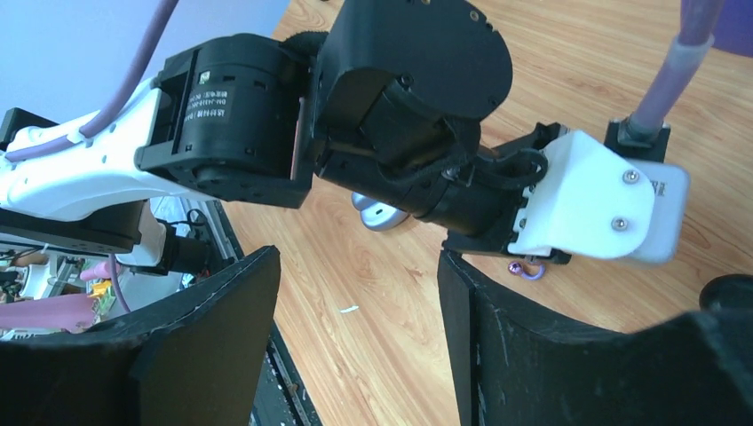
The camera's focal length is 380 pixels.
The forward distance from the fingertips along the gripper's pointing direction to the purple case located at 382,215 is 18 centimeters.
